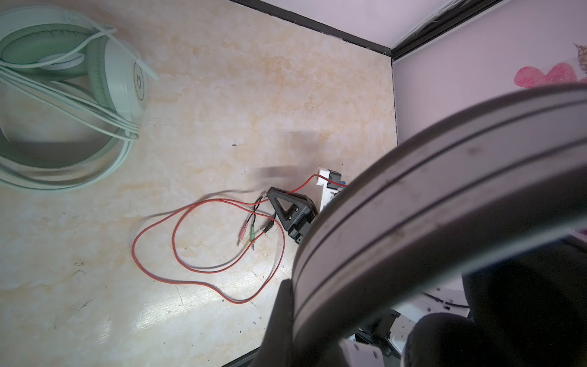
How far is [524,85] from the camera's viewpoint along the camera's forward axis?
1.646 ft

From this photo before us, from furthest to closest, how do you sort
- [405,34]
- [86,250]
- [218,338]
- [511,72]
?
1. [405,34]
2. [511,72]
3. [218,338]
4. [86,250]

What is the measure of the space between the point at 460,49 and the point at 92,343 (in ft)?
3.381

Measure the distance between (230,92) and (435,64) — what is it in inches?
25.87

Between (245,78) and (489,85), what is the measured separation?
0.645 meters

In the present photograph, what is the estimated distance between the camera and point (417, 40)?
68.7 centimetres

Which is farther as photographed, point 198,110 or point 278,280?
point 278,280

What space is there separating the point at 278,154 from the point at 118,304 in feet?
1.234

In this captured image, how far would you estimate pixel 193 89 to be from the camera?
0.397 meters

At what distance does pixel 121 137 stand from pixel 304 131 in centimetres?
35.9

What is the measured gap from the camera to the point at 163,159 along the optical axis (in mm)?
367

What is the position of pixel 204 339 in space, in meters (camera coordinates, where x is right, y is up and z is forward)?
(-0.176, -0.294, 0.392)

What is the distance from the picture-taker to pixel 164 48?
37.5cm

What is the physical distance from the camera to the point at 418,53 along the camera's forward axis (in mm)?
708

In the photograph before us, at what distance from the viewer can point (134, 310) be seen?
0.340 m

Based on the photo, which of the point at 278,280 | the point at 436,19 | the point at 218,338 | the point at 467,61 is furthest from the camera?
the point at 436,19

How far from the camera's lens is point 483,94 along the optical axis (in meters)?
0.569

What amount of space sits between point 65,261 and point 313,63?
60.5cm

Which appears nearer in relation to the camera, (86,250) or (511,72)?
(86,250)

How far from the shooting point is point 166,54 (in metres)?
0.376

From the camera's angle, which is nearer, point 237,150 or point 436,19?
point 237,150

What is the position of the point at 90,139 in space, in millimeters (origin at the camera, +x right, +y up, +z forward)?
(-322, 51, 319)

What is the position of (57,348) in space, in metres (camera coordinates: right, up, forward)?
(-0.342, -0.233, 0.295)
